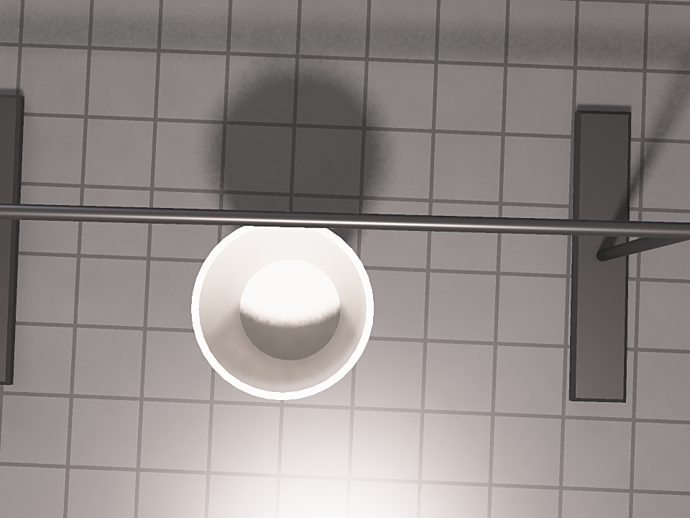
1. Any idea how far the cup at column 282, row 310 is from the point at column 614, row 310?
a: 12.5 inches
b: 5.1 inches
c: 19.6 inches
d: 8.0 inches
d
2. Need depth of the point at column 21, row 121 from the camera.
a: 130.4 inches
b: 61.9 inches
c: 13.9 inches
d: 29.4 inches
d
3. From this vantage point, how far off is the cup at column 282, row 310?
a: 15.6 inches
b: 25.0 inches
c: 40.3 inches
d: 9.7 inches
b
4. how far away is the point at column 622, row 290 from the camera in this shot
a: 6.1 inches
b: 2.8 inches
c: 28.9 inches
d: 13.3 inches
c
